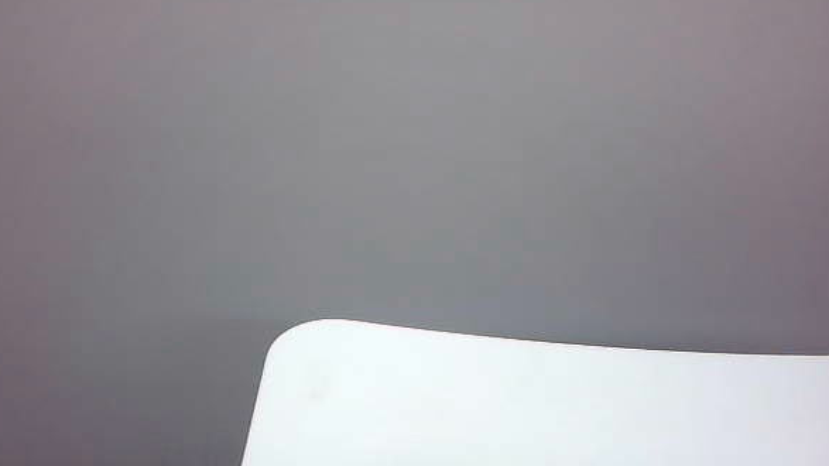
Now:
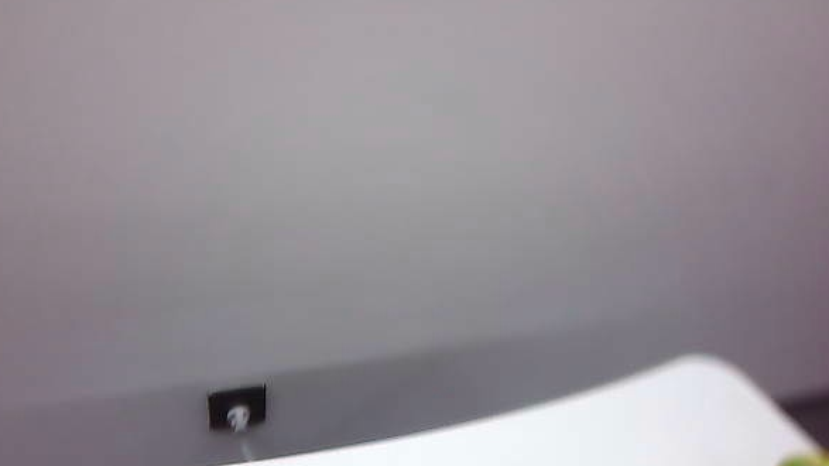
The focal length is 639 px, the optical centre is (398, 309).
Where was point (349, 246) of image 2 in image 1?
[607, 192]
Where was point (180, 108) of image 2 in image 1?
[463, 10]
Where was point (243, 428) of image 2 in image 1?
hidden
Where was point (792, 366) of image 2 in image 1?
out of view
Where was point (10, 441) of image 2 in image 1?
[249, 353]
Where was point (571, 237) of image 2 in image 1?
out of view
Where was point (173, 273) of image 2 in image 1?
[422, 197]
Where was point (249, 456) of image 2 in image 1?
hidden
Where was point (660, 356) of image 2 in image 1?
out of view
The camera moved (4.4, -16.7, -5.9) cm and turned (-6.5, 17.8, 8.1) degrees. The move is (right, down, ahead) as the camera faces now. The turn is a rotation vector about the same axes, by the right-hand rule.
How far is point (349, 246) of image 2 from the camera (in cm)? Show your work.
Match in image 1: (607, 192)
Lens distortion: small
With the camera's turn undone = (607, 192) rotated by (6.5, -17.8, -8.1) degrees = (382, 108)
Disparity in y = 108 - 246 = -138 px
Pixels from centre = 108 - 309 = -201 px
Depth = (focal length × move down - pixels from centre × move ahead) / disparity = (639 × (-16.7) - (-201) × (-5.9)) / (-138) = (-10671.3 - 1185.9) / (-138) = -11857.2 / (-138) = 85.9 cm
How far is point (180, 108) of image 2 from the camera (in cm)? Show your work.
Match in image 1: (463, 10)
Lens distortion: small
With the camera's turn undone = (463, 10) rotated by (6.5, -17.8, -8.1) degrees = (207, -86)
Disparity in y = -86 - 108 = -194 px
Pixels from centre = -86 - 309 = -395 px
Depth = (focal length × move down - pixels from centre × move ahead) / disparity = (639 × (-16.7) - (-395) × (-5.9)) / (-194) = (-10671.3 - 2330.5) / (-194) = -13001.8 / (-194) = 67.0 cm
